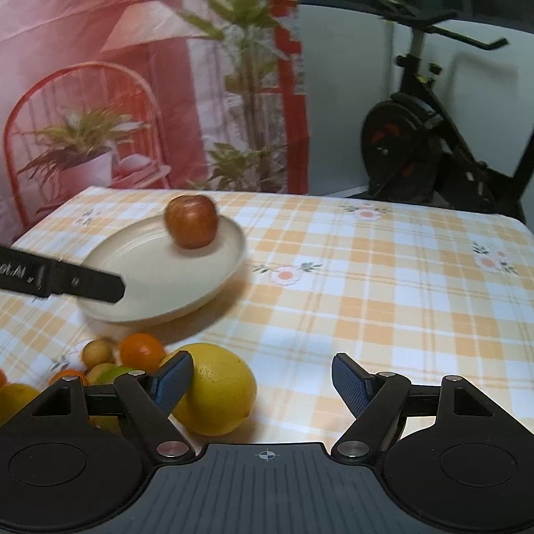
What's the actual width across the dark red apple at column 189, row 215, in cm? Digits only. 6.0
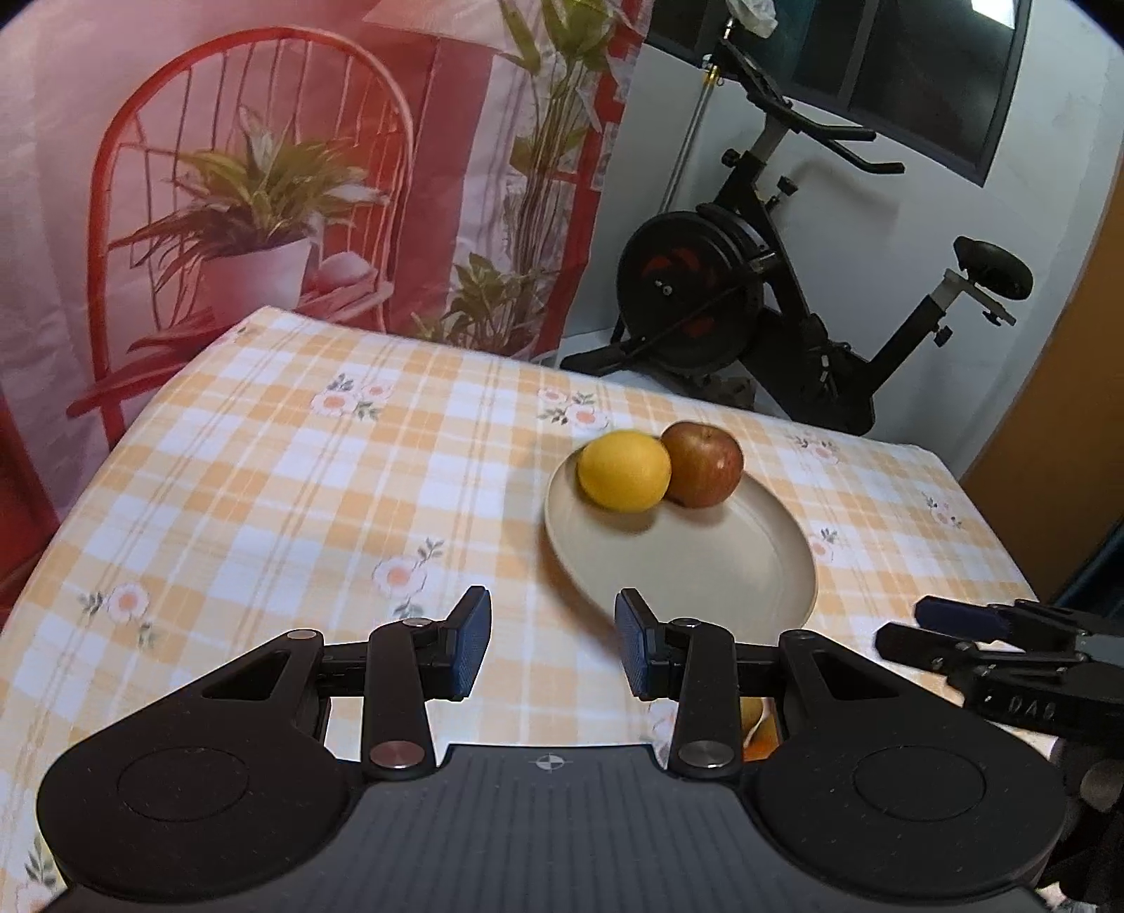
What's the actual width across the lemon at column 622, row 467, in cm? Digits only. 6.2
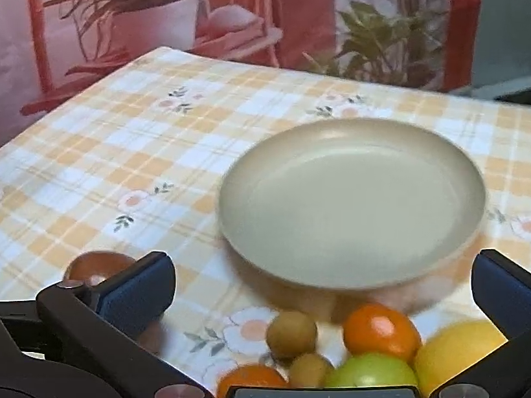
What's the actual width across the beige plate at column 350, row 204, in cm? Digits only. 19.4
